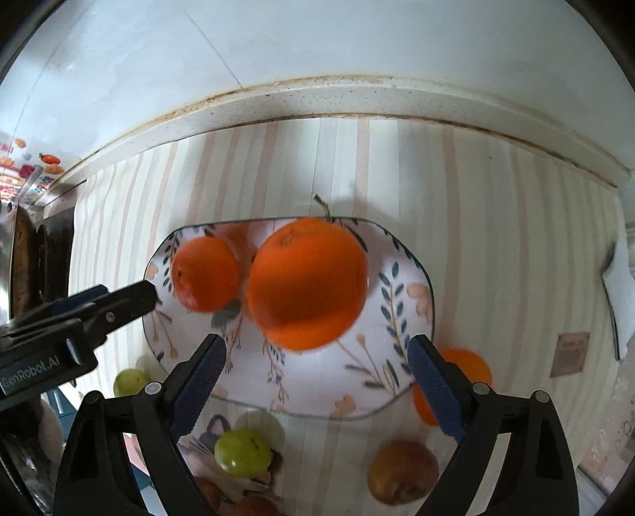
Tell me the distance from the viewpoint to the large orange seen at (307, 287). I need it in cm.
13.3 centimetres.

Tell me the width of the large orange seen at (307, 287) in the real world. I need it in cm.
7.0 centimetres.

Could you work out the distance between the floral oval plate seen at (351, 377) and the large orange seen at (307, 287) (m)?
0.104 metres.

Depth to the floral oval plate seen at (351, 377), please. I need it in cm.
19.1 centimetres.

